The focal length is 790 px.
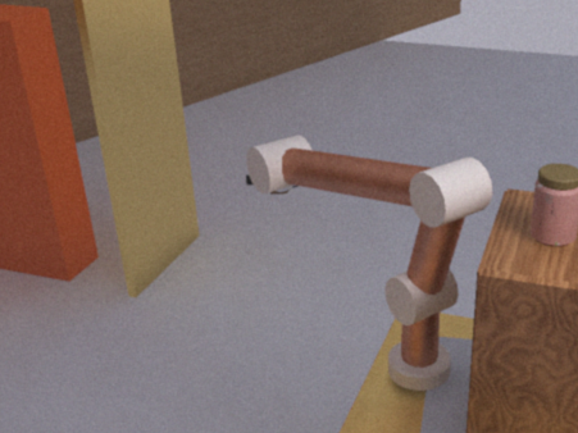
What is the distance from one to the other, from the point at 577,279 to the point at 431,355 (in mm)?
403

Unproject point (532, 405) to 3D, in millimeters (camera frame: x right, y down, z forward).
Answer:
(333, 259, 1045)

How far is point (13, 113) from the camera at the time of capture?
278.2 centimetres

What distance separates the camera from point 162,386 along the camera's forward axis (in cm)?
249.2

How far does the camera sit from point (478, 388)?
1066 millimetres

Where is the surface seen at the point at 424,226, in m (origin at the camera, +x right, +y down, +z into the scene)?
(0.204, 0.015, 1.167)

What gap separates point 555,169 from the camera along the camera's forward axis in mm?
1014

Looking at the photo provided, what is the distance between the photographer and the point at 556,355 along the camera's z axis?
3.260ft

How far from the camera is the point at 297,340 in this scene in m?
2.65

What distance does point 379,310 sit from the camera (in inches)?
109.03

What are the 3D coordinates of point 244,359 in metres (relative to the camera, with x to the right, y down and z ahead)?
(-0.143, 0.466, 2.580)

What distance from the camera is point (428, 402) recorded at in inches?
50.75

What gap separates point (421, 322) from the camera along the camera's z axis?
4.179 ft
